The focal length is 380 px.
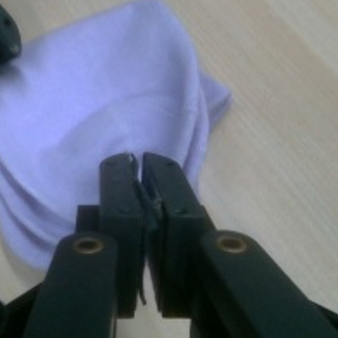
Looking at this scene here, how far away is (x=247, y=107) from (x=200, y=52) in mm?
32

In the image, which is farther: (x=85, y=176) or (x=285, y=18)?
(x=285, y=18)

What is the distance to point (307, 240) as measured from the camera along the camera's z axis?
0.486ft

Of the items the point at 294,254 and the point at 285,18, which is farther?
the point at 285,18

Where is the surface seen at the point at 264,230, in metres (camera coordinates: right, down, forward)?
(0.034, 0.022, 0.147)

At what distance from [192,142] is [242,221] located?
0.040 metres

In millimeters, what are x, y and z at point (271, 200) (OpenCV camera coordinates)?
(38, 12, 151)

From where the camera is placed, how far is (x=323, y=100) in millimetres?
170

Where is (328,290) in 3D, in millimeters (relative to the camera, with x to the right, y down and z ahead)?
(54, 42, 143)

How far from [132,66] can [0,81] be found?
0.050 m

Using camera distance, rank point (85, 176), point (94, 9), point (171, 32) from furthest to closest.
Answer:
point (94, 9) > point (171, 32) > point (85, 176)

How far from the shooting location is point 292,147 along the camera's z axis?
6.32 inches

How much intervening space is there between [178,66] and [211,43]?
44mm

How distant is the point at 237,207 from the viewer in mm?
148

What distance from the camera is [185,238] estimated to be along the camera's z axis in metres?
0.070

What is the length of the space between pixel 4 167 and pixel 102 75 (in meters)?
0.052

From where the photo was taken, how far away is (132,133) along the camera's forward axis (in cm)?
12.5

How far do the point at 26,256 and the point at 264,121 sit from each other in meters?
0.108

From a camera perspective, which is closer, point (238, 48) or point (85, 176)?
point (85, 176)

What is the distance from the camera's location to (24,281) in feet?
0.407

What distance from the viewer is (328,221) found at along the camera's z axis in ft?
0.499

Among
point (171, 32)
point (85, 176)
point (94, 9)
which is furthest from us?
point (94, 9)

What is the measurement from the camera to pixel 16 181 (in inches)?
4.75
